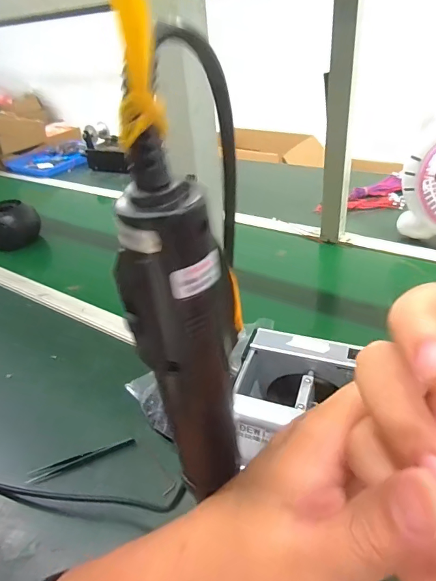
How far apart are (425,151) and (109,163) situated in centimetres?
103.2

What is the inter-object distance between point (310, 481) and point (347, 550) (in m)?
0.03

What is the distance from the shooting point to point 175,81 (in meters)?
0.35

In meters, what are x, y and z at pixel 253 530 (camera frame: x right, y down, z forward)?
(0.013, 0.091, 0.161)

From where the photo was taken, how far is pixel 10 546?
41.6 cm

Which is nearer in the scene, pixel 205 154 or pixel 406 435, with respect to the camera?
pixel 406 435

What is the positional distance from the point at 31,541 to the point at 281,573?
1.240 ft

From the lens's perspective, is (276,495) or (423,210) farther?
(423,210)

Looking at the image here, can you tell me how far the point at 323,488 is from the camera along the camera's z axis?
0.526 ft

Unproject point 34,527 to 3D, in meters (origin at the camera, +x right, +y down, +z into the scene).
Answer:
(-0.190, 0.245, 0.430)

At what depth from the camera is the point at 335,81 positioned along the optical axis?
700mm

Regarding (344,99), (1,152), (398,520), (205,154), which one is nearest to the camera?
(398,520)

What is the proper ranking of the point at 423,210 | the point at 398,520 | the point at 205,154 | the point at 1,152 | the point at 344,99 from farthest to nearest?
the point at 1,152, the point at 423,210, the point at 344,99, the point at 205,154, the point at 398,520

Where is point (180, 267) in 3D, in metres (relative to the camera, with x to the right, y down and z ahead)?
(-0.012, -0.008, 0.136)

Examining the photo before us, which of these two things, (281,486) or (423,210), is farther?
(423,210)

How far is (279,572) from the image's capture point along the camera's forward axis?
0.476ft

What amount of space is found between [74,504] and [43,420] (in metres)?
0.20

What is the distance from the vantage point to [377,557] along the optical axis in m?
0.13

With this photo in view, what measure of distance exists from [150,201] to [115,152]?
4.697 feet

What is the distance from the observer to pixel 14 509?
1.478ft

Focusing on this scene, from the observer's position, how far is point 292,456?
0.17 m

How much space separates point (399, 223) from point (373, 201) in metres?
0.15

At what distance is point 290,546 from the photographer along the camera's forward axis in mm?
147
